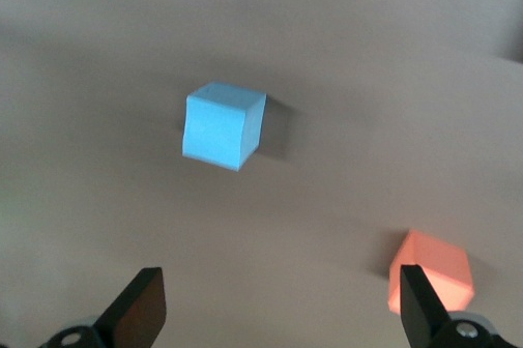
Q1. After img = np.flipud(img), which side of the orange block at (443, 261) is the blue block at (225, 113) on, right or left?
A1. left

Q2. If the gripper swept sideways toward the blue block at (225, 113), which of its sides, right or left, would the gripper reach last, as seen from the camera?
A2. left

Q3. Shifting the gripper to the camera's left: is that moving closer to the orange block at (443, 261)?
A3. no

